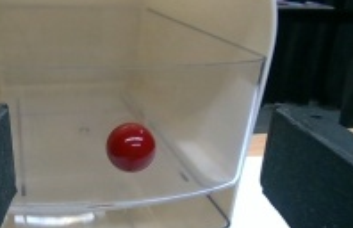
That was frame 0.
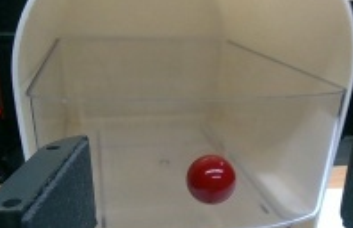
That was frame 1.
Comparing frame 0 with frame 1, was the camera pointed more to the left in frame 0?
no
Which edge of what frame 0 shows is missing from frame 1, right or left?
right
